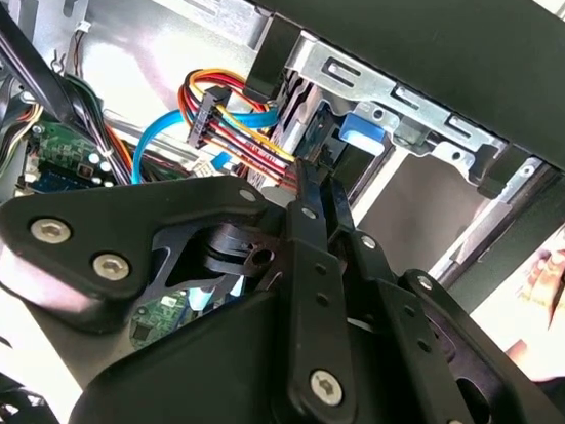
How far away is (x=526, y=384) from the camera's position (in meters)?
0.091

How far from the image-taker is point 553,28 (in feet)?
0.386

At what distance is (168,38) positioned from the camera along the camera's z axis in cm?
27.8

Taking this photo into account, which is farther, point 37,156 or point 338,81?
point 37,156

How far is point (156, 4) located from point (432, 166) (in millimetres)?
205

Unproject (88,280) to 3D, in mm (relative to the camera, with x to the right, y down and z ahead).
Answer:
(-32, 11, 66)

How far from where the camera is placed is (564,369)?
39.6 cm

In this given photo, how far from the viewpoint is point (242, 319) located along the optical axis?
0.079 meters

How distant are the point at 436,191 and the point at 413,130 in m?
0.087

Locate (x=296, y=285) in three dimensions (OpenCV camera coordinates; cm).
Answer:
(0.3, 1.5, 8.3)

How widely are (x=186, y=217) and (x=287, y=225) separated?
0.030m

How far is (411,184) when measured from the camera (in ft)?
0.849

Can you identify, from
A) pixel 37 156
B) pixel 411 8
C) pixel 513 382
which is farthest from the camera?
pixel 37 156

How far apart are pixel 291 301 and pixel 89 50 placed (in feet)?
0.903

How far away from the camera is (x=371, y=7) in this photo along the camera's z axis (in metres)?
0.114

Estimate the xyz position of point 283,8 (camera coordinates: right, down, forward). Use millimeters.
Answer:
(0, -57, 114)

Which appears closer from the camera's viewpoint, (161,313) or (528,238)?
(528,238)

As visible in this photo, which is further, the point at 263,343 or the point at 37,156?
the point at 37,156

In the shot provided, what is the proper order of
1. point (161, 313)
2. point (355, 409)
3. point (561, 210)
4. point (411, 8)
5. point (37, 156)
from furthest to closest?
point (161, 313)
point (37, 156)
point (561, 210)
point (411, 8)
point (355, 409)

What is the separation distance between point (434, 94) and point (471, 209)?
0.068 meters

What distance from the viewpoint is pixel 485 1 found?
0.372 feet

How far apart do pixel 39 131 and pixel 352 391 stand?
0.306 metres

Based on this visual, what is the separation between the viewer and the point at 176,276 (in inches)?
4.16
